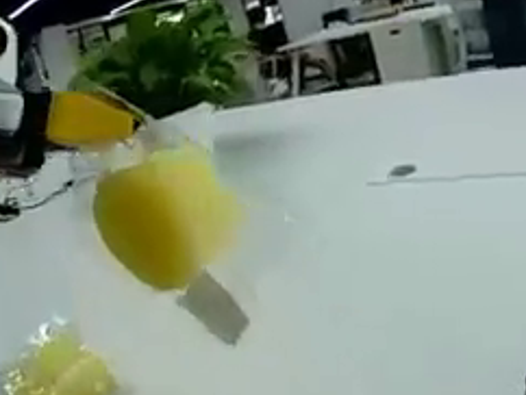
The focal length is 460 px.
In real life, the potted plant is about 315 millimeters long.
